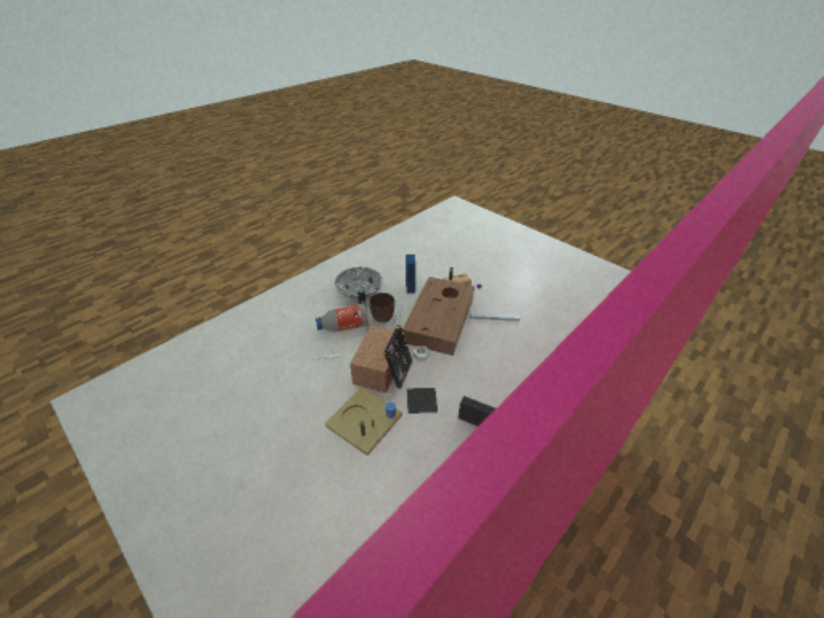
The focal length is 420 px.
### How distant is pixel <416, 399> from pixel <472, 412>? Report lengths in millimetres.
125

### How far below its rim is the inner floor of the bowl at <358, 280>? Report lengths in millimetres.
27

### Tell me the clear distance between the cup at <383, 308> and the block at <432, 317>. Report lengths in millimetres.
46

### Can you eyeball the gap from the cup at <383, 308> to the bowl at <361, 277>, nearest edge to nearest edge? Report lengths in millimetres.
29

